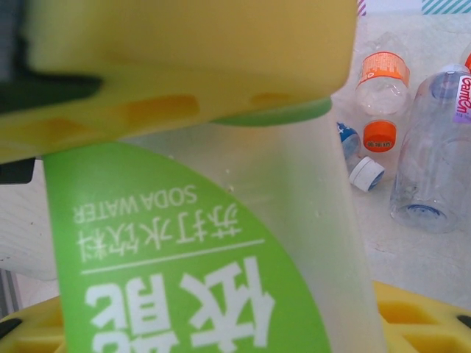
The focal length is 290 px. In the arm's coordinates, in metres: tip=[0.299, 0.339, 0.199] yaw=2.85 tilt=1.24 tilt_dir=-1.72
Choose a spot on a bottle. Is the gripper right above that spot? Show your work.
Bottle: at (221, 243)
Going straight down, the gripper lands at: (236, 286)
Gap right in the picture: about 0.018 m, after correcting for the viewing angle (in raw pixels, the point is left of the landing spot)
Gap up in the picture: about -0.015 m, after correcting for the viewing angle (in raw pixels, the point is above the landing spot)
Picture right, in the arm's axes = (cos(yaw), sin(yaw)) = (cos(2.85), sin(2.85)) = (-0.958, 0.287)
Picture up, in the arm's axes = (-sin(yaw), cos(yaw)) = (-0.287, -0.958)
Move = gap right * picture right + gap up * picture up = 0.018 * (-0.958, 0.287) + (-0.015) * (-0.287, -0.958) = (-0.013, 0.020) m
New position = tip + move = (0.299, 0.339) + (-0.013, 0.020) = (0.286, 0.359) m
Distance to move = sqrt((-0.013)^2 + 0.020^2) = 0.024 m
Lined up (within 0.02 m)? 0.024 >= 0.02, so no
